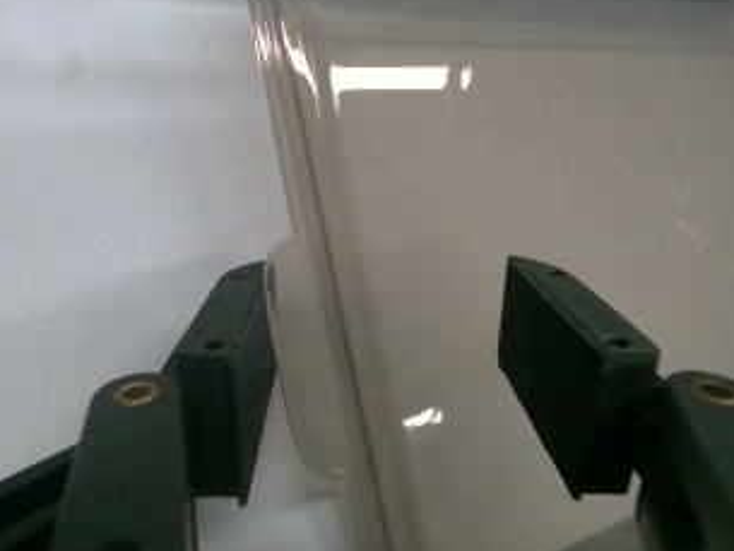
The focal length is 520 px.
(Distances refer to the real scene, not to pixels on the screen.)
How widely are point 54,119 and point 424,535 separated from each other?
150 mm

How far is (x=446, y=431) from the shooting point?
0.552 ft

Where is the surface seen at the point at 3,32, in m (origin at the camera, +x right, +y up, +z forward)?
(-0.091, 0.061, 0.124)

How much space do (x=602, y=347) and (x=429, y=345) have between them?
4.11 inches

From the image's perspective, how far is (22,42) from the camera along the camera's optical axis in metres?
0.126

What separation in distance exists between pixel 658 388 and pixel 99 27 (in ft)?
0.505

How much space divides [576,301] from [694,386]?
0.021 m

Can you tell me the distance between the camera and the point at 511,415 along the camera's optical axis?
177 millimetres

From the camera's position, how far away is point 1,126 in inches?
4.68

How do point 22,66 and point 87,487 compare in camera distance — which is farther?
point 22,66

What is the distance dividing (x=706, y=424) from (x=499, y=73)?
186 millimetres

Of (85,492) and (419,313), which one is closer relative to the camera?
(85,492)

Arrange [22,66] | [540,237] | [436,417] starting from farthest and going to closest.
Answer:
[540,237], [436,417], [22,66]

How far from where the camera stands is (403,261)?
177 mm

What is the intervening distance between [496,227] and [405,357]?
62 mm

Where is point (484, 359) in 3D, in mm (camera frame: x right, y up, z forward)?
(40, -29, 180)

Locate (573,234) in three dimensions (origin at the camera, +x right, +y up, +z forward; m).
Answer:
(0.081, 0.016, 0.210)

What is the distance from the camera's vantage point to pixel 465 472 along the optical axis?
16.6 centimetres

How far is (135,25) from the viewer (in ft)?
0.469

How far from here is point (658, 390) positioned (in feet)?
0.230

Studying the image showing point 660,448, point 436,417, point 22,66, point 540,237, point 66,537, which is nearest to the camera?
point 66,537

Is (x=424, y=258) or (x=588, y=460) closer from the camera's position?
(x=588, y=460)

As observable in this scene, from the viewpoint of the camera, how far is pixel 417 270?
17.8 centimetres
